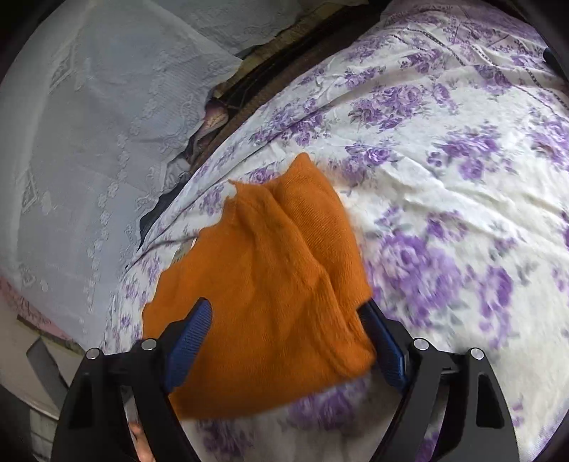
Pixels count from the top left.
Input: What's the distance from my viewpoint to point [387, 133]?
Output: 14 cm
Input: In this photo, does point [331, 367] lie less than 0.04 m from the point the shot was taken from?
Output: No
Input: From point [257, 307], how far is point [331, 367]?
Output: 6 cm
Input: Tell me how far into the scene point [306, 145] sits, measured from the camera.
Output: 20 cm
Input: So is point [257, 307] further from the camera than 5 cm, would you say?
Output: Yes
